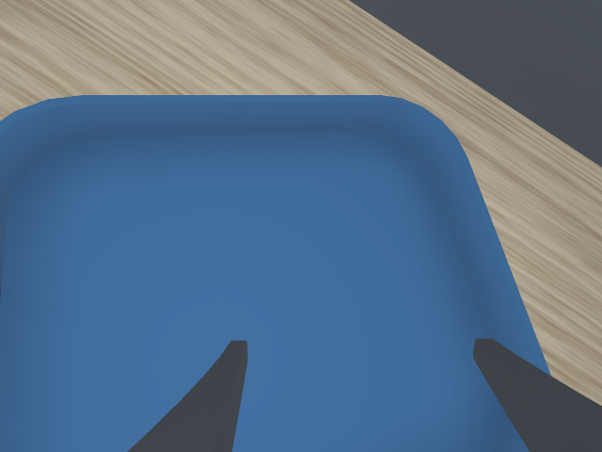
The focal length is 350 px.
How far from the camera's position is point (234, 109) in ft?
0.733

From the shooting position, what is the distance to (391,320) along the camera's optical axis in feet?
0.742

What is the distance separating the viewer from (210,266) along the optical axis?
0.697ft

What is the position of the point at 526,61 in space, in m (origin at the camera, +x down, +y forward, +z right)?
(-0.824, 1.747, 1.131)

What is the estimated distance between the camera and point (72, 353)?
181 mm

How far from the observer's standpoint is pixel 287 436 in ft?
0.623

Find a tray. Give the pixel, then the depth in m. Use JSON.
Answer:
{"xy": [259, 256], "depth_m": 0.221}

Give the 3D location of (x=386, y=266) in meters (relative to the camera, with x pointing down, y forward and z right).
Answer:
(0.027, 0.239, 0.058)

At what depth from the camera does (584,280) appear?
27.7 cm

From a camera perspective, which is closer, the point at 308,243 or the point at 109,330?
the point at 109,330

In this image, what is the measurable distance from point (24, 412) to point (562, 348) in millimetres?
332

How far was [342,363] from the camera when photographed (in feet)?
0.689

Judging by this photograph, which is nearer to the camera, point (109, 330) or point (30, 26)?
point (109, 330)

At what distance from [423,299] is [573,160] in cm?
22.0

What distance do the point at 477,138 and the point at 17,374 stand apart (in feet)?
1.169

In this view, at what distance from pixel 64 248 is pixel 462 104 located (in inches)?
12.93

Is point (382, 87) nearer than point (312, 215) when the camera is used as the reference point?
No

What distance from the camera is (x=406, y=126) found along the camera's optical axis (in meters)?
0.266
